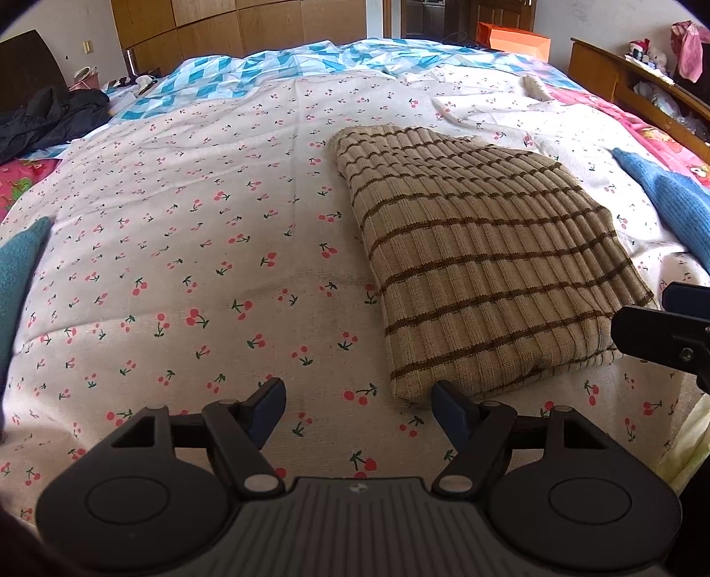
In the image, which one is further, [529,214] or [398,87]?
[398,87]

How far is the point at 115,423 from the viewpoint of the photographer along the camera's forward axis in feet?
0.514

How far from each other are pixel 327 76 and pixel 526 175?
0.465 m

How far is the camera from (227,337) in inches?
7.93

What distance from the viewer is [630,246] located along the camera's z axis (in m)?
0.224

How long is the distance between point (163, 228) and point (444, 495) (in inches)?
12.85

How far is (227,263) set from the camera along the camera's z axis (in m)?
0.237

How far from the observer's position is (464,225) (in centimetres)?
19.5

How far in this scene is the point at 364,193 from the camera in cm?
22.3

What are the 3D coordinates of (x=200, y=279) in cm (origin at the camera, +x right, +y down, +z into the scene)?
(-11.9, -2.2, 23.0)

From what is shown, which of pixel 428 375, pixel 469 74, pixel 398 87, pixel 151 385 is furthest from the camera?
pixel 469 74

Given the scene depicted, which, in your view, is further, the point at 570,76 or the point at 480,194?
the point at 570,76

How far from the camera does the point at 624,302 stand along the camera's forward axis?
167mm

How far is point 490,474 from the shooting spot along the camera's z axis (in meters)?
0.062

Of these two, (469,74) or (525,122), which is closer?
(525,122)

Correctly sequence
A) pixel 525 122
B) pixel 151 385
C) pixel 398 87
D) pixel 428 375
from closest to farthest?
1. pixel 428 375
2. pixel 151 385
3. pixel 525 122
4. pixel 398 87

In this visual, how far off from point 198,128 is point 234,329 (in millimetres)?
415

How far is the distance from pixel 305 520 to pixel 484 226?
7.64 inches

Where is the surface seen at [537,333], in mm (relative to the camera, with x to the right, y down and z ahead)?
(98, 14, 161)

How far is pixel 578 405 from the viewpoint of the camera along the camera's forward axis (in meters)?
0.170

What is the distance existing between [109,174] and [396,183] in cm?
44.7

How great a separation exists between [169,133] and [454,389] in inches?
22.83

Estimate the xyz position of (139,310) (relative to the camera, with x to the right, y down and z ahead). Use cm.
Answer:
(-16.8, 0.1, 21.4)
